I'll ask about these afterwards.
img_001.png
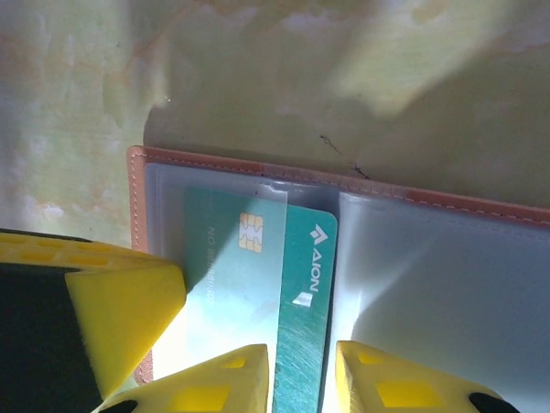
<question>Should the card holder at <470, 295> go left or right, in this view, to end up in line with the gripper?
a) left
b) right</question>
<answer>a)</answer>
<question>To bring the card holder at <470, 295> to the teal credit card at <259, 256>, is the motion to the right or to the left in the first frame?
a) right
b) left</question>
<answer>b)</answer>
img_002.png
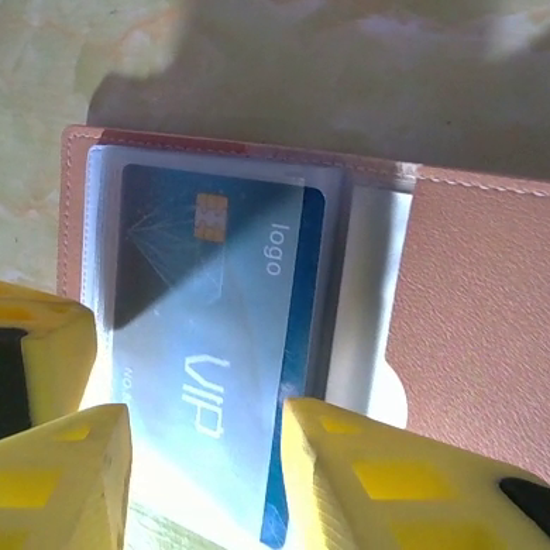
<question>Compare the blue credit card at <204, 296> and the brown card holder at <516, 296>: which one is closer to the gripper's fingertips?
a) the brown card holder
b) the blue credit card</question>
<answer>b)</answer>
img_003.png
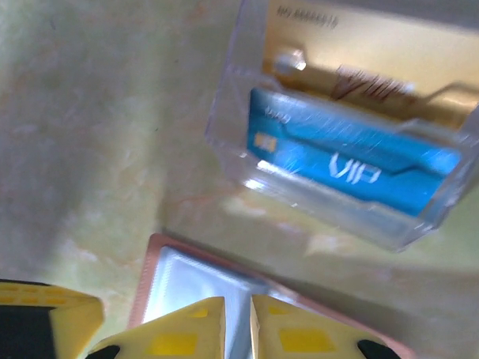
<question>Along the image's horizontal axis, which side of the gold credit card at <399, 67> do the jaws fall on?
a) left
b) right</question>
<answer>a)</answer>
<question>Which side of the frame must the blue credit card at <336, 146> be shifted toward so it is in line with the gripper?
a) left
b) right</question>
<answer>a)</answer>
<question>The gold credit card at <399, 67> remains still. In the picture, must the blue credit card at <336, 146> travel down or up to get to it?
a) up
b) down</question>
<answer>a)</answer>
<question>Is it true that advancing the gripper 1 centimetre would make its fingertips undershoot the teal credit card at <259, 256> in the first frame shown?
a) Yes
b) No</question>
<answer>a)</answer>
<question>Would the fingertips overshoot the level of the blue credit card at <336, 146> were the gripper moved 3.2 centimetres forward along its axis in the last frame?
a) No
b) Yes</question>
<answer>a)</answer>
